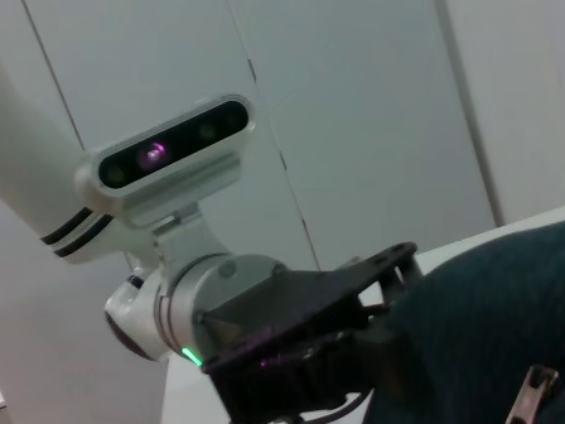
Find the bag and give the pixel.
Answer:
(537, 295)

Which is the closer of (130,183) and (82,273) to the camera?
(130,183)

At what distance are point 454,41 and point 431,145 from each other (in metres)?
0.206

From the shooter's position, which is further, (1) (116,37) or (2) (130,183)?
(1) (116,37)

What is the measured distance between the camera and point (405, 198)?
150.0 cm

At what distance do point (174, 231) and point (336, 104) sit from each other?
107.4 centimetres

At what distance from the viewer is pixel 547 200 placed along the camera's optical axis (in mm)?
1235

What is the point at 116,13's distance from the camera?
1.386m

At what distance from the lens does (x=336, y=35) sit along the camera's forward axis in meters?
1.390

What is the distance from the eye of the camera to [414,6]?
1.367 meters

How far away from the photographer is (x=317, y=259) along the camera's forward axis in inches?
60.61

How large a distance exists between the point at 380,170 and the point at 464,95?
8.32 inches

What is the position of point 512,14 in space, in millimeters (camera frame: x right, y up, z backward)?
(329, 283, -1095)

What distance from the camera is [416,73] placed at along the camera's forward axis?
140.8 cm

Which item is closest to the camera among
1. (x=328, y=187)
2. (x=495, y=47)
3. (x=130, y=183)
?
(x=130, y=183)

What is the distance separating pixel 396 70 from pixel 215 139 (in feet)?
3.568

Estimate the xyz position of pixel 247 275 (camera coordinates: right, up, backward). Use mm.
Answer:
(-17, -32, -383)

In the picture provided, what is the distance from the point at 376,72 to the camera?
1.411 m
